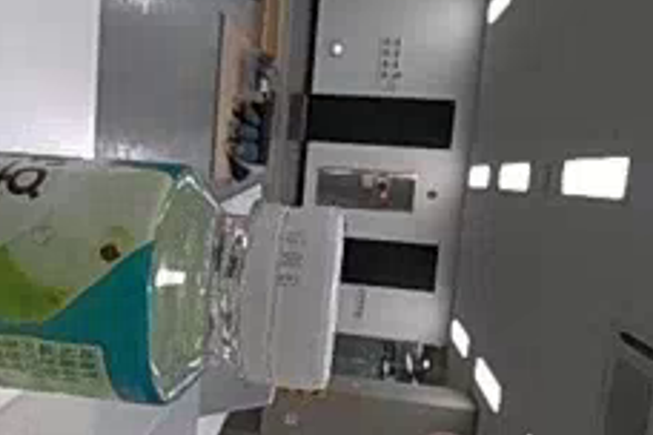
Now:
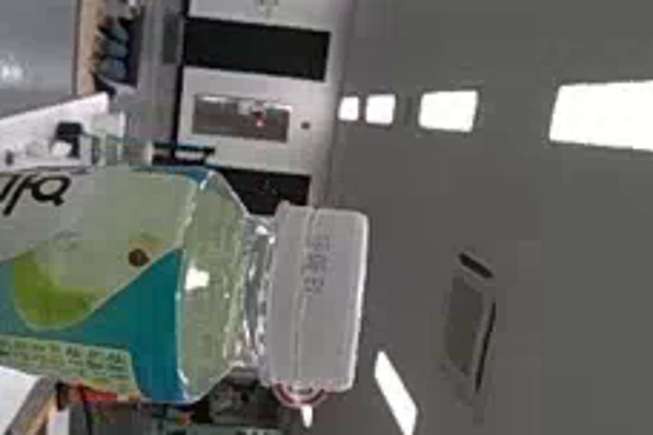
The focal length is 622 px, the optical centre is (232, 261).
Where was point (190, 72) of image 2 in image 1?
[313, 147]
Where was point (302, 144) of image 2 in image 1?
[428, 214]
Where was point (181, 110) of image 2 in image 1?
[305, 183]
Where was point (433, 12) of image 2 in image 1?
[571, 77]
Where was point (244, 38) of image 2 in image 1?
[367, 112]
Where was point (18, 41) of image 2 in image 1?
[164, 130]
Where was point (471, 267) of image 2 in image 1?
[636, 348]
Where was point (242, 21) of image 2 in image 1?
[364, 95]
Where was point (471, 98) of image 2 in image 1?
[622, 164]
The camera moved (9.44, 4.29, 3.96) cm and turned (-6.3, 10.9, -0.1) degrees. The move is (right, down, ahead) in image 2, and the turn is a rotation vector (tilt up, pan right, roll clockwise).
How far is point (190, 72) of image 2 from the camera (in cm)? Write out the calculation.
Match in image 1: (313, 147)
Lens distortion: small
Without the rotation = (313, 147) rotated by (6.3, -10.9, 0.1) degrees = (195, 75)
Parallax in x = 195 - 190 = 5 px, too small to triangulate
Depth ~ 1083.5 cm
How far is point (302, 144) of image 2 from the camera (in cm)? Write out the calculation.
Match in image 1: (428, 214)
Lens distortion: small
Without the rotation = (428, 214) rotated by (6.3, -10.9, 0.1) degrees = (306, 148)
Parallax in x = 306 - 302 = 4 px, too small to triangulate
Depth ~ 1100.5 cm
